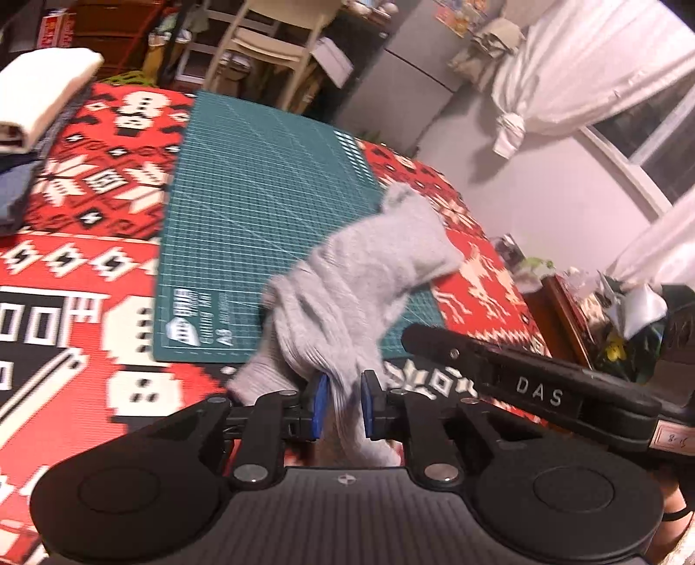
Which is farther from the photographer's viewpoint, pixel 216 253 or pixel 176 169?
pixel 176 169

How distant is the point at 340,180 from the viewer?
429 millimetres

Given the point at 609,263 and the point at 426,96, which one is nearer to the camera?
the point at 609,263

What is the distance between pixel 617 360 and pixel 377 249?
2.597ft

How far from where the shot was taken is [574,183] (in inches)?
40.56

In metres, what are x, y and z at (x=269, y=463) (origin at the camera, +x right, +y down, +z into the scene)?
(-0.017, 0.035, 0.064)

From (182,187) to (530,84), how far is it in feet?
4.942

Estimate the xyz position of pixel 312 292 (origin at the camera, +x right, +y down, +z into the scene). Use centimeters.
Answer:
(-2.1, -0.7, 19.9)

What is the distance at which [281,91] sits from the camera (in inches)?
51.96

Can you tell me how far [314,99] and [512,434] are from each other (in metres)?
1.963

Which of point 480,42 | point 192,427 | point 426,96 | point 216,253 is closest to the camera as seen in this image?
point 192,427

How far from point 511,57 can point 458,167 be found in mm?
698

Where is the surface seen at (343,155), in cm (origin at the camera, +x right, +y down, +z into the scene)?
(-0.6, -23.8, 48.4)

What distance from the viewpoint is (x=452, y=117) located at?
156.8cm

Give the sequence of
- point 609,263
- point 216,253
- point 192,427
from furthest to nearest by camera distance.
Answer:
point 609,263 → point 216,253 → point 192,427

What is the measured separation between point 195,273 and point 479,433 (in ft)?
0.747

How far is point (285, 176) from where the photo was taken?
0.368 meters

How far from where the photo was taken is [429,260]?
32.2 cm

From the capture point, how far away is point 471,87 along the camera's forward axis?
4.683 feet

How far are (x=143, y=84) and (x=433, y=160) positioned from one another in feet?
5.316

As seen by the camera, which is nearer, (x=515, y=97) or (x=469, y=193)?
(x=515, y=97)

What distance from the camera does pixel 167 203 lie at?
0.254 m

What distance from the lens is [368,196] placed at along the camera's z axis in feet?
1.459
